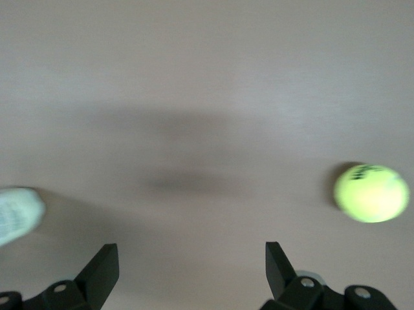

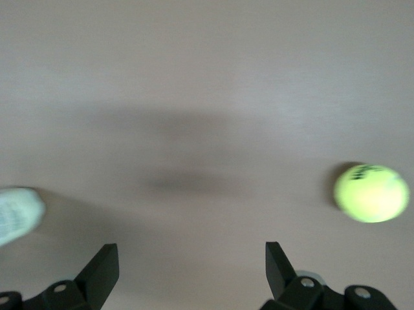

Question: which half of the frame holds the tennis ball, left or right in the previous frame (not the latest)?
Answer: right

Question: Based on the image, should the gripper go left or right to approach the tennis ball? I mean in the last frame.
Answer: right

